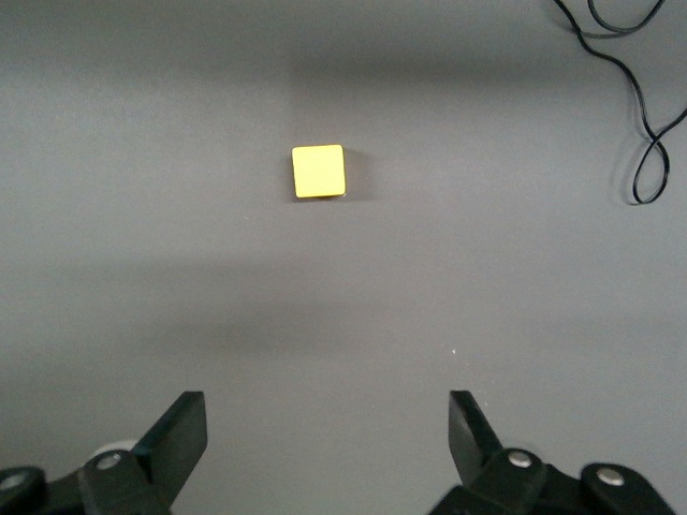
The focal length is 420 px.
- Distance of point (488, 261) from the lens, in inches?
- 19 in
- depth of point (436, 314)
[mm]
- 505 mm
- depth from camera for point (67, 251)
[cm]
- 49 cm
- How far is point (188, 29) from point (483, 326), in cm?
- 47 cm
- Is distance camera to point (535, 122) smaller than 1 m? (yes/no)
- yes
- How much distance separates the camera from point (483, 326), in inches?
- 20 in
